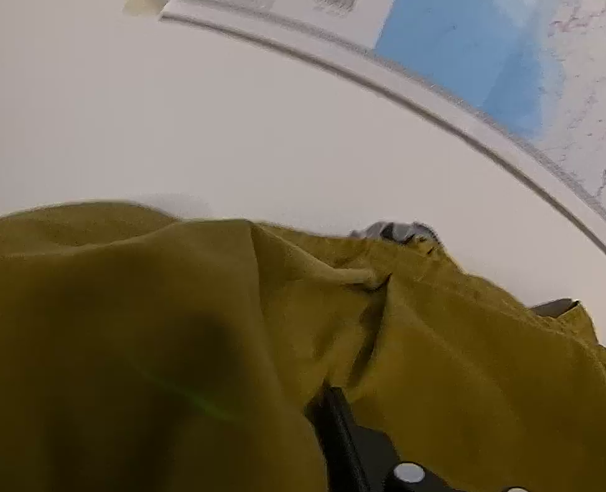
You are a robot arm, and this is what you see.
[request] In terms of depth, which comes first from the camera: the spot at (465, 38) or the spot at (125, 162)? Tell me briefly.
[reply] The spot at (465, 38) is the nearer one.
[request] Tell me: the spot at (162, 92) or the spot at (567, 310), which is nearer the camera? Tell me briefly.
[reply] The spot at (567, 310), I think.
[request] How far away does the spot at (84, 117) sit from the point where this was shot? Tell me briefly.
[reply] I'd say 29.6 cm.
